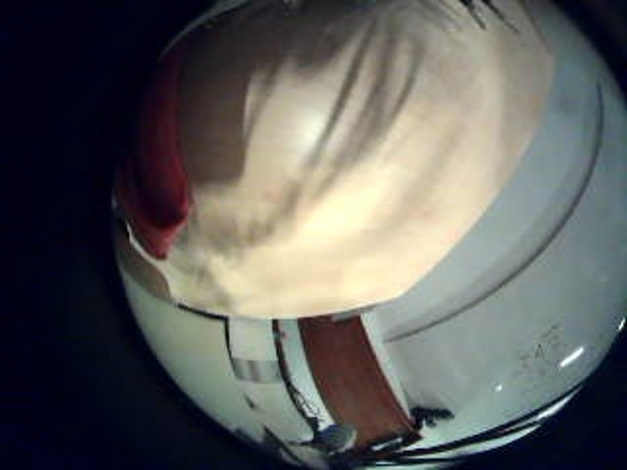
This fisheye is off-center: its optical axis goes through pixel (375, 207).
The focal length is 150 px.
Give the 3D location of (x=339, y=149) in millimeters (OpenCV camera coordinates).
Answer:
(-17, -27, 66)

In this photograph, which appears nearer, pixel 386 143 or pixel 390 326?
pixel 386 143

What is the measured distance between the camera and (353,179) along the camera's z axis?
79mm

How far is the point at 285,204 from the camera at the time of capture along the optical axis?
0.07 metres

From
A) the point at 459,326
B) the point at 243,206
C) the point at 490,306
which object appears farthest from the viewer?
the point at 459,326

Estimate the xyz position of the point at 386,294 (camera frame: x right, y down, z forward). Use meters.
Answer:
(0.022, 0.178, 0.270)

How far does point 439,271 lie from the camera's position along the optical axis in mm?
709

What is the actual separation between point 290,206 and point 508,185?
68.2 centimetres

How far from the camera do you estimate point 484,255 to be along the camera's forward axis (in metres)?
0.53

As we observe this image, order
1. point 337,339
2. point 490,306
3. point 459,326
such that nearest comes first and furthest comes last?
point 490,306 → point 459,326 → point 337,339

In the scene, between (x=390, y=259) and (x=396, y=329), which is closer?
(x=390, y=259)

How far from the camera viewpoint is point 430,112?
6.8cm

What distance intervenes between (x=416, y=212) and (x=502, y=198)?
58.7 cm

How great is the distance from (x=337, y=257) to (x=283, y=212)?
2.55 inches

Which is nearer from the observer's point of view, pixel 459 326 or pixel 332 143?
pixel 332 143

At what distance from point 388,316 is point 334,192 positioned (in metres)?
1.36

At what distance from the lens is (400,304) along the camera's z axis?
948 mm

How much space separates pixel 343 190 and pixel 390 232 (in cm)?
6.2

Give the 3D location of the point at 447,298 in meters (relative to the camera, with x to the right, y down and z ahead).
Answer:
(0.384, 0.491, 0.657)

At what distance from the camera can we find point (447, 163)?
0.10 m

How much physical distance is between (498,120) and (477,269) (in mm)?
681

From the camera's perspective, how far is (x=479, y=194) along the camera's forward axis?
0.15 meters

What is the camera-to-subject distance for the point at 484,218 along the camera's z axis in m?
0.53
